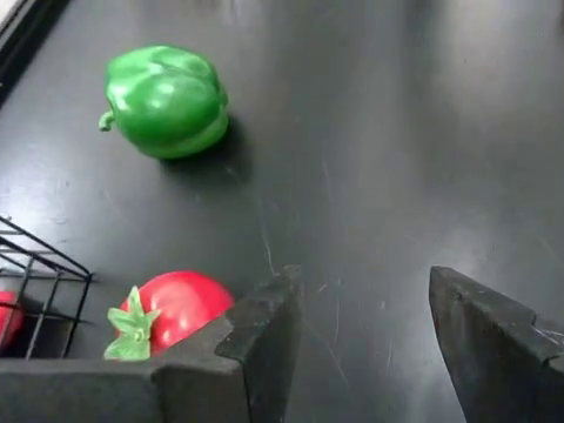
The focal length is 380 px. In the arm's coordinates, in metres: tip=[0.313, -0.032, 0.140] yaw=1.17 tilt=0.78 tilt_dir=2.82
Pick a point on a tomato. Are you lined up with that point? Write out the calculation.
Tomato: at (170, 308)
Where the gripper would land if lowered straight down: (367, 338)
Error right in the image ≈ -0.100 m
Error up in the image ≈ 0.009 m
Image right, in the arm's axes = (cos(yaw), sin(yaw)) = (cos(1.17), sin(1.17)) = (0.390, 0.921)
Image up, in the arm's axes = (-sin(yaw), cos(yaw)) = (-0.921, 0.390)
Move = error right × image right + error up × image up = -0.100 × (0.390, 0.921) + 0.009 × (-0.921, 0.390) = (-0.047, -0.089) m
Goal = tip + move = (0.313, -0.032) + (-0.047, -0.089) = (0.266, -0.121) m
Length of the move = √((-0.047)² + (-0.089)²) = 0.101 m
Lined up (within 0.02 m)? 0.101 ≥ 0.02, so no
